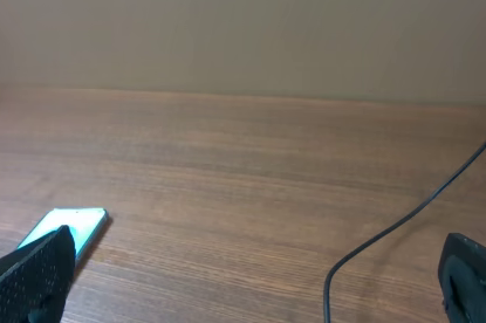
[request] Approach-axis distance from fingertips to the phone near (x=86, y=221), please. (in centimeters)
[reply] 22.6 cm along the approach axis.
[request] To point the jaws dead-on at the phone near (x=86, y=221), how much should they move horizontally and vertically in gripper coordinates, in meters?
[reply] The gripper should go 0.173 m left and 0.187 m down.
